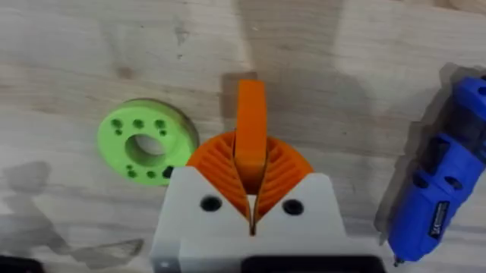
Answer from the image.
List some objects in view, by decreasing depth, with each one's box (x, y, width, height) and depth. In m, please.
1. green plastic ring: [97, 99, 101, 87], 0.254 m
2. blue electric screwdriver: [388, 77, 98, 189], 0.238 m

